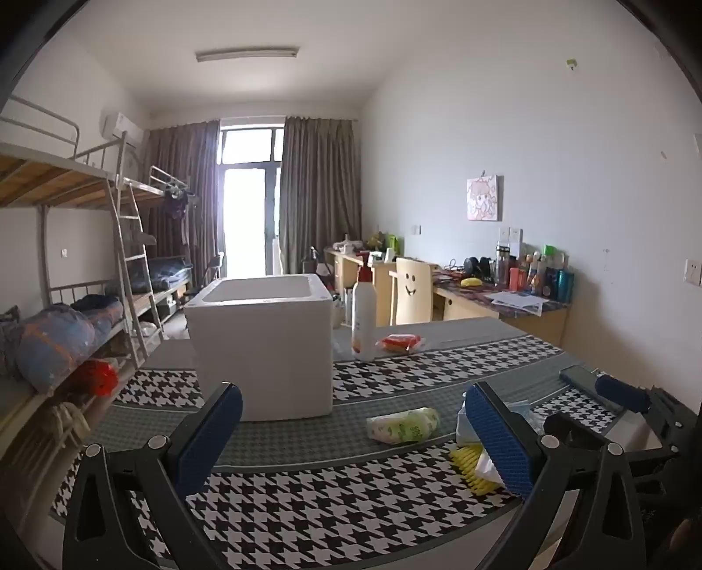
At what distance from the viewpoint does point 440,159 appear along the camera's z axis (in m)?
1.833

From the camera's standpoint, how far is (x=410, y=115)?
212.5cm

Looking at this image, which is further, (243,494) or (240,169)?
(240,169)

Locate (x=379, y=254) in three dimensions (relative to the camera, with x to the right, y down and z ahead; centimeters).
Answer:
(20.6, -39.5, 206.0)

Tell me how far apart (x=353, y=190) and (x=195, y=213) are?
2.253m

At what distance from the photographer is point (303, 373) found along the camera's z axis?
0.991 feet

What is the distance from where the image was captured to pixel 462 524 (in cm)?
16.3

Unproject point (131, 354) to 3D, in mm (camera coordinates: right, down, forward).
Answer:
(-1657, 364, 1503)

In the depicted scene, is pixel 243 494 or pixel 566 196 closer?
pixel 243 494

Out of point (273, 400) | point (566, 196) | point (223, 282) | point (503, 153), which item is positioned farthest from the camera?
point (503, 153)

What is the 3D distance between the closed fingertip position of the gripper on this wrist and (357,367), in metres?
0.339

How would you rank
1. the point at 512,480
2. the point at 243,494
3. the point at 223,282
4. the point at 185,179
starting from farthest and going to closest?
the point at 185,179
the point at 223,282
the point at 243,494
the point at 512,480

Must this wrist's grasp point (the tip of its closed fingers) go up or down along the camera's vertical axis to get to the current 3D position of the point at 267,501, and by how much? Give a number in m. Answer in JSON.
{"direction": "down", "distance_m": 0.146}

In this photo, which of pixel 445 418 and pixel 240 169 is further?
pixel 240 169

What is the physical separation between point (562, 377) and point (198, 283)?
3.821 metres

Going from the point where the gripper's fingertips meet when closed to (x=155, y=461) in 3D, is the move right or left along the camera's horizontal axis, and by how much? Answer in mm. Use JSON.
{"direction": "left", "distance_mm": 55}

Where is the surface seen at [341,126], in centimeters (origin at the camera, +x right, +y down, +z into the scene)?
(-17.0, -265.3, 336.7)

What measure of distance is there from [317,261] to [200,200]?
185.8 cm

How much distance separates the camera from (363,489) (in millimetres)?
214

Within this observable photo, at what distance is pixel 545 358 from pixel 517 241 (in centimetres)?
103.4

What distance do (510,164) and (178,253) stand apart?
3.798m

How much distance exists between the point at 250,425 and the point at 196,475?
265mm

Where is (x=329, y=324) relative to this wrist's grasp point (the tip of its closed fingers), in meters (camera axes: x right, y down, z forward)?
(-0.025, -0.014, 0.164)

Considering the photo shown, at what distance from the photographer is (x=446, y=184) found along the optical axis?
5.977 ft

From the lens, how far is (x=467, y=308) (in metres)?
0.963

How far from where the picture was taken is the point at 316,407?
320 millimetres

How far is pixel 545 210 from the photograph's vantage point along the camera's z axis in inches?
41.29
